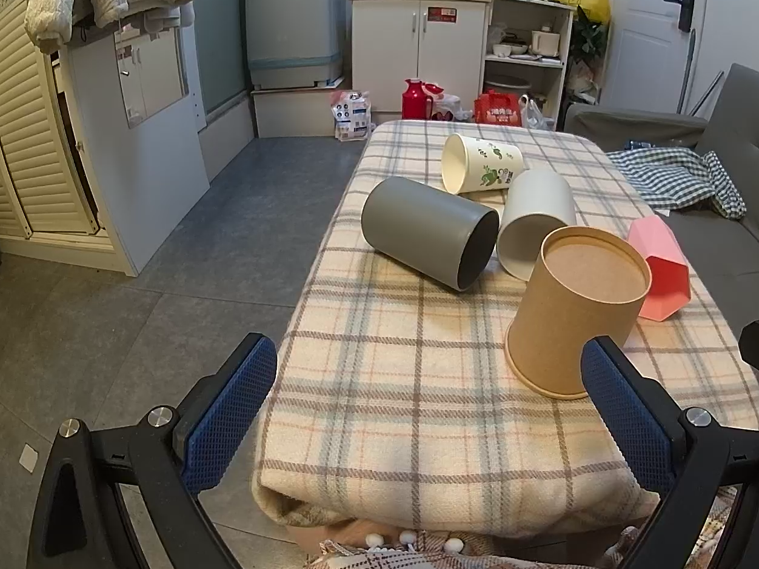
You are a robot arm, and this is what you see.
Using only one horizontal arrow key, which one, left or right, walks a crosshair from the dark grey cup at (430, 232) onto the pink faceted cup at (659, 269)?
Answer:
Right
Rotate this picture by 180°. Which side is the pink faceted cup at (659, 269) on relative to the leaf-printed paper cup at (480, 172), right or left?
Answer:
Left
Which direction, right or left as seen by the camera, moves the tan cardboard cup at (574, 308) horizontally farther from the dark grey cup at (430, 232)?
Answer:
Right
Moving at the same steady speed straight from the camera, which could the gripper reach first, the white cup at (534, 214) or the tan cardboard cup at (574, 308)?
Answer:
The tan cardboard cup
